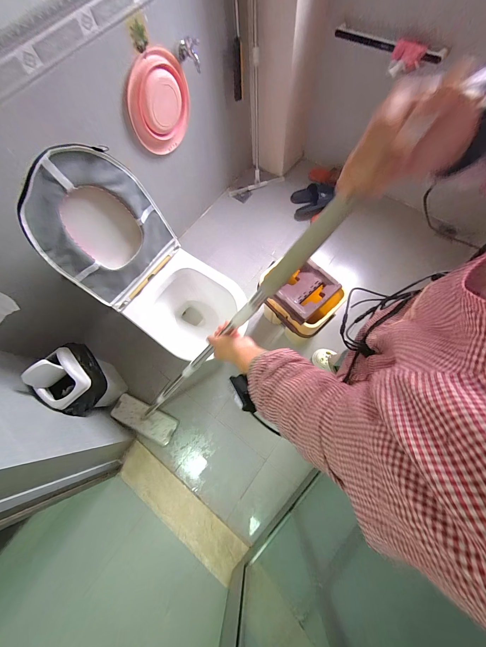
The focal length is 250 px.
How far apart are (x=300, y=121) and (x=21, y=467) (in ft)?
6.38

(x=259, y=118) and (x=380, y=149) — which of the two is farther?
(x=259, y=118)

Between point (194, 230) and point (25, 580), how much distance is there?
176.5 cm

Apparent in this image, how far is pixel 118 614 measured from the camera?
1.02 metres

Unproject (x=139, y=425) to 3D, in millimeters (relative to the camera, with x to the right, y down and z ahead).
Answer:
(-488, 483, 1180)

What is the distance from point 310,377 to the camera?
34.2cm

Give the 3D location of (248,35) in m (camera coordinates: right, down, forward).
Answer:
(0.023, -1.190, 1.034)

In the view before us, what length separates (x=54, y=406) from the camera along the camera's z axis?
91.8cm

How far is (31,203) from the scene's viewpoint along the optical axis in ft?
2.05

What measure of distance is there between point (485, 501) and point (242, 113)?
1.77m

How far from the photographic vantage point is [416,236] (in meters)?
1.18

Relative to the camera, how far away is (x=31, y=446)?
0.70 meters

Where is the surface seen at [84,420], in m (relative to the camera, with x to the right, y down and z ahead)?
(-0.642, 0.394, 1.017)

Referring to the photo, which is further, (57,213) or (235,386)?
(57,213)

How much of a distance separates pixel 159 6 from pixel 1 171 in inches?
29.25

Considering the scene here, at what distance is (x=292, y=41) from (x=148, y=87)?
0.81 metres

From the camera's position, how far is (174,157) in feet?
4.64

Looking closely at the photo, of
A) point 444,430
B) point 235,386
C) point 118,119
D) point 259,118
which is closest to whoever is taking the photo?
point 444,430

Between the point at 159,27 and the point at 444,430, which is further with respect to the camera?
the point at 159,27

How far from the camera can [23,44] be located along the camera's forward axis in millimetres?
650

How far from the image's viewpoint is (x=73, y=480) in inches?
34.23

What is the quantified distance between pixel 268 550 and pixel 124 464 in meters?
0.71

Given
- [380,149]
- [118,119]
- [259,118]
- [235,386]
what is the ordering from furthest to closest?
[259,118] → [118,119] → [235,386] → [380,149]
